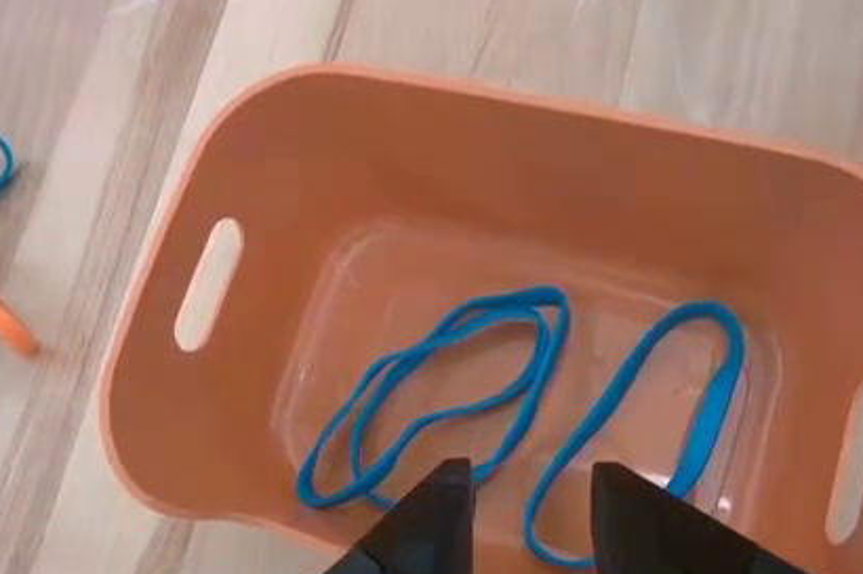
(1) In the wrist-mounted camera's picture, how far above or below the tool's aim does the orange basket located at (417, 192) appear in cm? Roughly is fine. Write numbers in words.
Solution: Up: four centimetres
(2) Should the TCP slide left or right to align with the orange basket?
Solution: Left
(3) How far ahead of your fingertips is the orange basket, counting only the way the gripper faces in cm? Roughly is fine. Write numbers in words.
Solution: Nine centimetres
